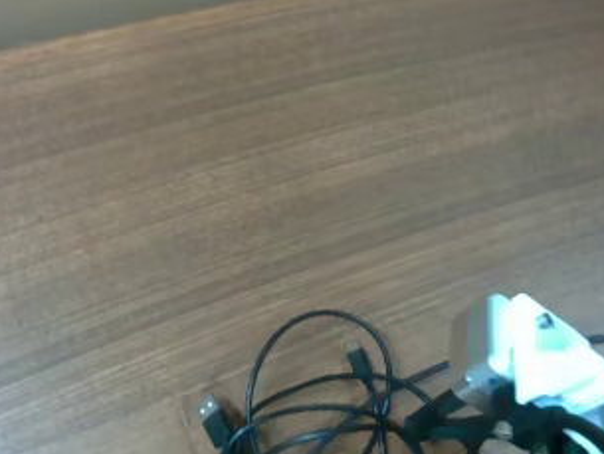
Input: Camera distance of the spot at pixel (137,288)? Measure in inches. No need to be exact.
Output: roughly 15in
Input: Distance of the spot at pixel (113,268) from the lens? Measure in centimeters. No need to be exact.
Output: roughly 40cm
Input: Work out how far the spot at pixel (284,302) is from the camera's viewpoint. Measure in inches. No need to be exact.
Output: roughly 16in
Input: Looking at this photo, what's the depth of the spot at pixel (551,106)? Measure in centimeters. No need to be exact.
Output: roughly 50cm
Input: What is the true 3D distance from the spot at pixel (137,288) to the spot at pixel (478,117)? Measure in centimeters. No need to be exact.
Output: roughly 28cm
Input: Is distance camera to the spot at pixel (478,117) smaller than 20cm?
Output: no
